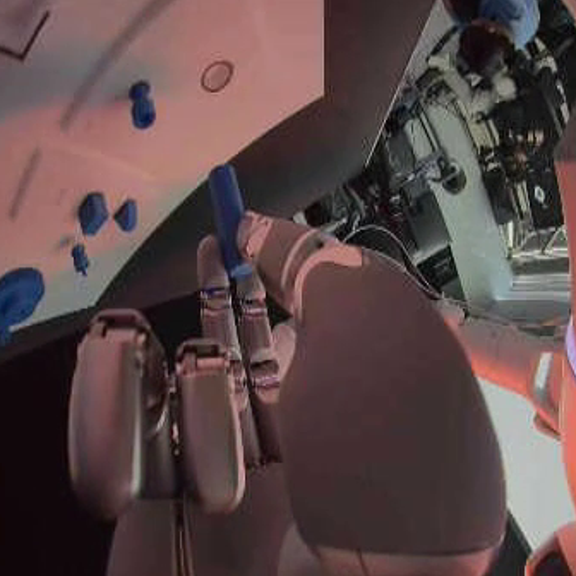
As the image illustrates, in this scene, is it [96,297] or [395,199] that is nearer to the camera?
[96,297]

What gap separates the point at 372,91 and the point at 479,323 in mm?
365

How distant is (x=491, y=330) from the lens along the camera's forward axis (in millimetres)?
310

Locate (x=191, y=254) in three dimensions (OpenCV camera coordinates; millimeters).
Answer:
(-182, -53, 415)

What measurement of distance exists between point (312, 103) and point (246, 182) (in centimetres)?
12.5

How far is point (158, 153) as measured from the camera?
0.155m

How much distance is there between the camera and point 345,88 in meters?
0.219

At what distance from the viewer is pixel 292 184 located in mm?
414

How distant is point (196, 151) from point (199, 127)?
26 mm

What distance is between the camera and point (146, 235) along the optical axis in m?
0.251

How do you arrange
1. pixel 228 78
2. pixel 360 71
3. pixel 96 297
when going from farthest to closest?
pixel 96 297, pixel 360 71, pixel 228 78

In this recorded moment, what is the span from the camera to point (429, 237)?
1276mm

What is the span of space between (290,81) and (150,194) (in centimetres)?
14.8

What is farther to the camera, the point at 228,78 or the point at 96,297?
the point at 96,297

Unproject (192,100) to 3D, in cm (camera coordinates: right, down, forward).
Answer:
(-6.5, -10.3, 13.3)

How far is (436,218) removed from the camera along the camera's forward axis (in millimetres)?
1262

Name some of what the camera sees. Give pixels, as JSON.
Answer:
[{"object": "gear", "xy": [11, 297]}, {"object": "slim blue peg", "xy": [225, 215]}, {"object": "board", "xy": [102, 18]}]

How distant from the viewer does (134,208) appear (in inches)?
6.88
